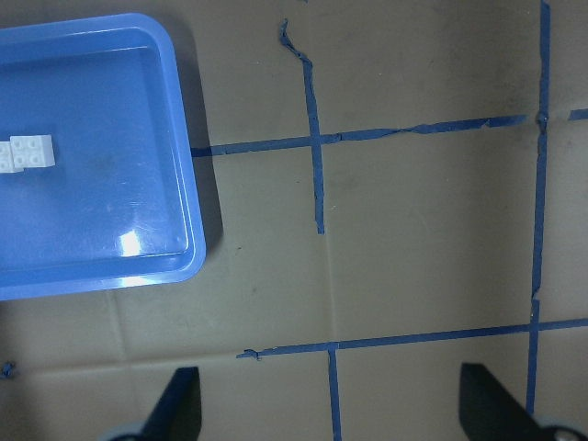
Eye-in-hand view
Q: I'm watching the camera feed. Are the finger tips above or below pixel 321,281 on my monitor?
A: below
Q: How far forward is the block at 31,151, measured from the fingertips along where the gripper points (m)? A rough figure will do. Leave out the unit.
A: 0.28
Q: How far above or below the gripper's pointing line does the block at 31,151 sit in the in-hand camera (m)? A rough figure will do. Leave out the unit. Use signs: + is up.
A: 0.10
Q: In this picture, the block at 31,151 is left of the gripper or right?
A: left
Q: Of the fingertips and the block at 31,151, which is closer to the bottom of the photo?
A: the fingertips
